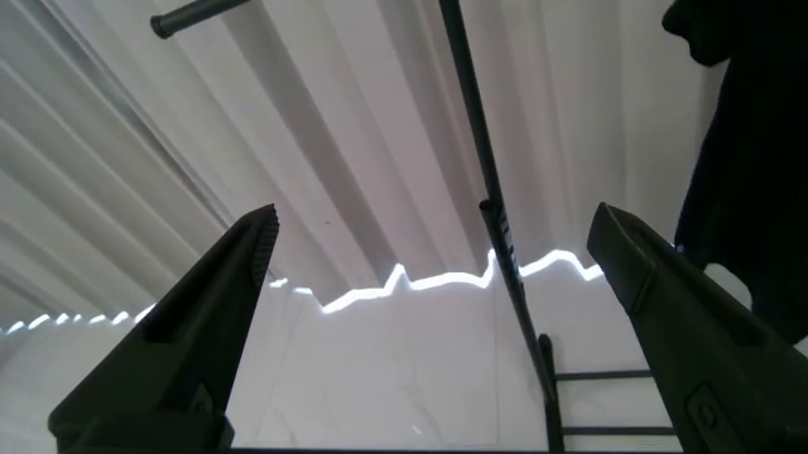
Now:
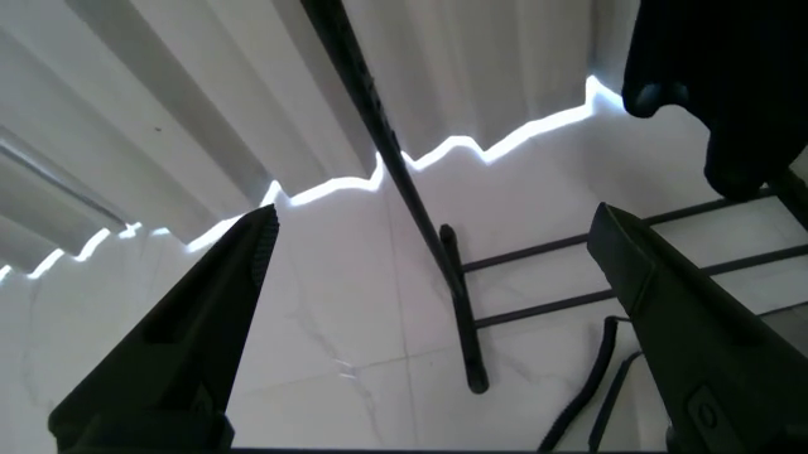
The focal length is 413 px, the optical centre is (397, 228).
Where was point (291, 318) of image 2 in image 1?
[401, 388]
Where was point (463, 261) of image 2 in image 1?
[557, 371]
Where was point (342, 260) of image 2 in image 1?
[450, 346]
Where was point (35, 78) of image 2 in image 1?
[261, 182]
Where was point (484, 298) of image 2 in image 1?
[572, 408]
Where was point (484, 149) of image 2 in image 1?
[584, 267]
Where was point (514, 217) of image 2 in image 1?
[608, 338]
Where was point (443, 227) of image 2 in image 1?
[542, 336]
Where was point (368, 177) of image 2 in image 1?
[480, 274]
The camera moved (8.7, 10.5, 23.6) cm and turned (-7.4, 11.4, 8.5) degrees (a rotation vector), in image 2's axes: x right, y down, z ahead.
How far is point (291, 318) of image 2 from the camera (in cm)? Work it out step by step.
In image 1: (401, 388)
Lens distortion: small
Without the rotation = (401, 388) rotated by (7.4, -11.4, -8.5) degrees = (339, 335)
Parallax in x = 339 - 291 = 48 px
Pixels from centre = 339 - 397 = -58 px
Depth = (focal length · move right - pixels from centre · move ahead) / parallax = (413 · 8.7 - (-58) · 23.6) / 48 = (3593.1 - (-1368.8)) / 48 = 4961.9 / 48 = 103.4 cm
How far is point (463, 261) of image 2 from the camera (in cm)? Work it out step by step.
In image 1: (557, 371)
Lens distortion: small
Without the rotation = (557, 371) rotated by (7.4, -11.4, -8.5) degrees = (479, 290)
Parallax in y = 290 - 261 = 29 px
Pixels from centre = 290 - 228 = 62 px
Depth = (focal length · move down - pixels from centre · move ahead) / parallax = (413 · 10.5 - 62 · 23.6) / 29 = (4336.5 - 1463.2) / 29 = 2873.3 / 29 = 99.1 cm
